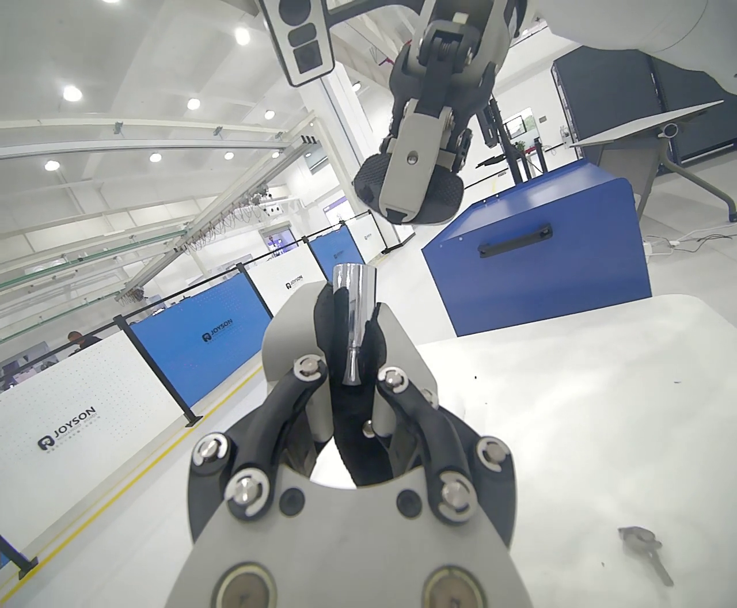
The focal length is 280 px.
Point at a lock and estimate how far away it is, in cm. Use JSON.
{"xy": [353, 323], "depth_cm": 11.1}
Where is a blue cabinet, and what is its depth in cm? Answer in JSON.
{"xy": [535, 252], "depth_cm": 56.1}
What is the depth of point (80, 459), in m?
2.084
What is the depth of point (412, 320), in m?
2.471
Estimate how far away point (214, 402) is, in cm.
298.5
